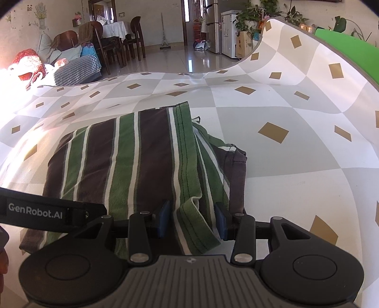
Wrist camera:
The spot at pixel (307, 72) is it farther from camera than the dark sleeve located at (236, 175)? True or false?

true

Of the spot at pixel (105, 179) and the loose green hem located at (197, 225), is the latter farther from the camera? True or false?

false

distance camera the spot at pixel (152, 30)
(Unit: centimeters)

approx. 351.0 centimeters

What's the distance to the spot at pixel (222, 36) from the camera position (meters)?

approx. 2.231 meters

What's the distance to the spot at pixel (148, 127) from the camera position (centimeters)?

approx. 18.8 centimeters

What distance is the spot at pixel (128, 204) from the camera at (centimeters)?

approx. 14.6 centimeters

